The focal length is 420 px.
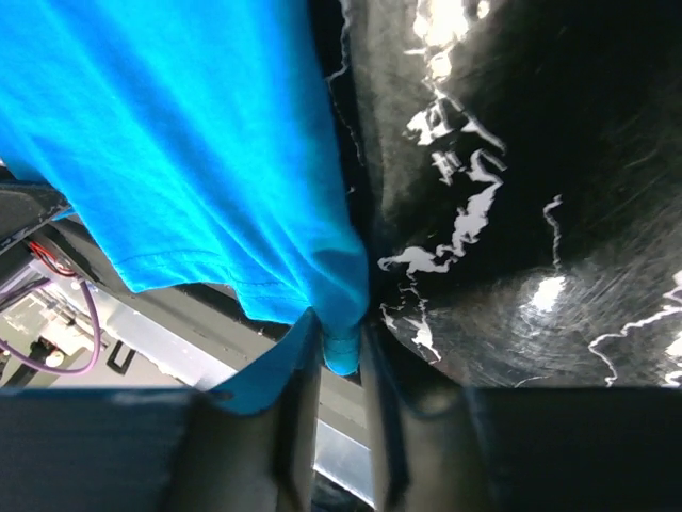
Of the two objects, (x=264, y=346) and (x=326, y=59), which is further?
(x=264, y=346)

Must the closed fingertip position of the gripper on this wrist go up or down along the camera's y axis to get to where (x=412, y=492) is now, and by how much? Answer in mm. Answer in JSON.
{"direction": "down", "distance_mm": 17}

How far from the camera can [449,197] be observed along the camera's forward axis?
88 mm

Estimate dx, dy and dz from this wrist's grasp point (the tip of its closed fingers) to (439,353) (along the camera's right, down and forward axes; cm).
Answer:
(3.4, 1.3, -0.5)

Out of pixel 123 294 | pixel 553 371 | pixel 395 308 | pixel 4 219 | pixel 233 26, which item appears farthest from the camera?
pixel 123 294

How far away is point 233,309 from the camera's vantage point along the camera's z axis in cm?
24.7

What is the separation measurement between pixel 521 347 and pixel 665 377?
0.105 feet

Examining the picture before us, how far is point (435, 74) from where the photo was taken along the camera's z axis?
69 millimetres

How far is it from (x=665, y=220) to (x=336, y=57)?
62 mm

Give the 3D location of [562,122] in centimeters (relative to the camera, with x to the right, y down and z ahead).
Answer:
(3.3, -2.1, 6.4)

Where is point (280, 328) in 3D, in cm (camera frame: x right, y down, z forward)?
(-3.6, 3.7, 23.1)

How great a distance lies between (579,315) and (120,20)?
0.12 metres

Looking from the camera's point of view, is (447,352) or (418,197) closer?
(418,197)

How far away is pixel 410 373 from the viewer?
0.285 feet

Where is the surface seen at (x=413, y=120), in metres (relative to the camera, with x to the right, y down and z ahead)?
(0.013, -0.026, 0.078)

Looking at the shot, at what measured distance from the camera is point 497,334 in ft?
0.38

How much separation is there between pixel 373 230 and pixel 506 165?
43 millimetres

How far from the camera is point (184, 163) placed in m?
0.12

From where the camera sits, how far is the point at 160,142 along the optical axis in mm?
113

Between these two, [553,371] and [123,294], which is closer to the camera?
[553,371]

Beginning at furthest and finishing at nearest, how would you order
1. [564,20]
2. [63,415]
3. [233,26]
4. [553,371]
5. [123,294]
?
[123,294] > [553,371] > [233,26] > [564,20] > [63,415]

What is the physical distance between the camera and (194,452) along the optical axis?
39 mm

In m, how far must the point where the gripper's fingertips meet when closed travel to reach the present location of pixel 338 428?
0.19

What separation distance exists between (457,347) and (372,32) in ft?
0.32

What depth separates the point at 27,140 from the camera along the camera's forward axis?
0.474 feet

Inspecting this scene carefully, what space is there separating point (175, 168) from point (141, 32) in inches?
1.52

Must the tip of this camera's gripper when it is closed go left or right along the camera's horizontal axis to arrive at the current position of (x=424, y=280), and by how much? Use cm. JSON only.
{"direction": "right", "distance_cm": 2.4}
